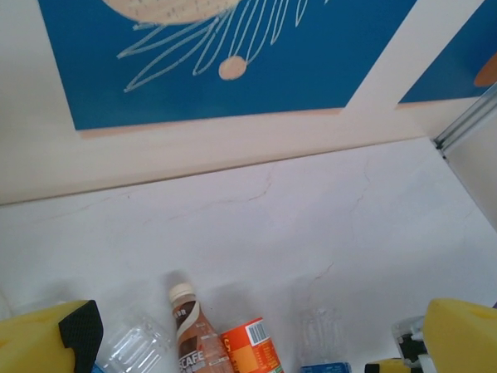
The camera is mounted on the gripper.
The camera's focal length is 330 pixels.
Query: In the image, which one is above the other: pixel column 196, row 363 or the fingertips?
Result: The fingertips appear above pixel column 196, row 363 in the image.
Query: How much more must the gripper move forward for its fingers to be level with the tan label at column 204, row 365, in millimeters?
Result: Something like 180 mm.
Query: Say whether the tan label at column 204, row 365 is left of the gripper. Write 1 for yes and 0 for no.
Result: 1
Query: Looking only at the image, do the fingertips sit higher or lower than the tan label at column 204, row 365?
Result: In the image, the fingertips appear higher than the tan label at column 204, row 365.
